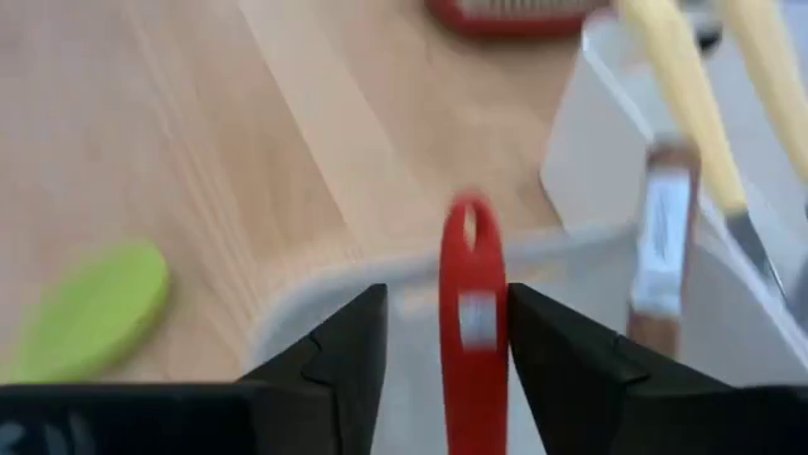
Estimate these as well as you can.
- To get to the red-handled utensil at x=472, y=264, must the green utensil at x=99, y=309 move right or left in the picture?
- Right.
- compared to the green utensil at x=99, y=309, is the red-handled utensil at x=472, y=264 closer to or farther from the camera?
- Closer.
